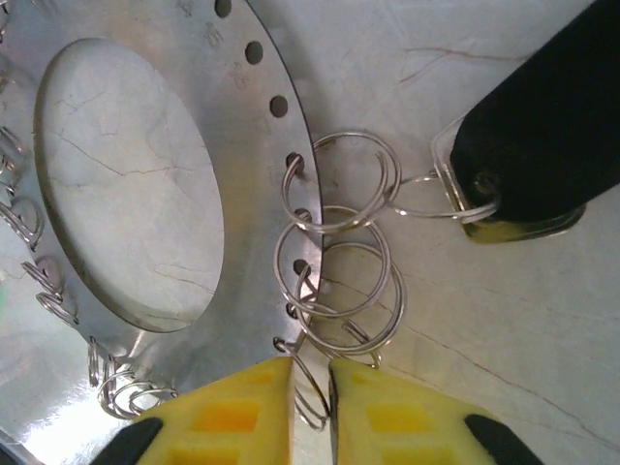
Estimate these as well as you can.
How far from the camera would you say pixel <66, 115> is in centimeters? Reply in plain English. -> 12.0 cm or so.
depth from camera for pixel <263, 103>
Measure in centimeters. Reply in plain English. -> 8.3 cm, roughly.
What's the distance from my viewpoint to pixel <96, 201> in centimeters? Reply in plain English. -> 12.6 cm, roughly.
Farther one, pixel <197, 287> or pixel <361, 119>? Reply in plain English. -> That's pixel <197, 287>.
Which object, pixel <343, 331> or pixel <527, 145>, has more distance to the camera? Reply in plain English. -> Looks like pixel <343, 331>.
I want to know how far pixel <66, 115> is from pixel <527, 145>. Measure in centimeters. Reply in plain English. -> The distance is about 12.9 cm.
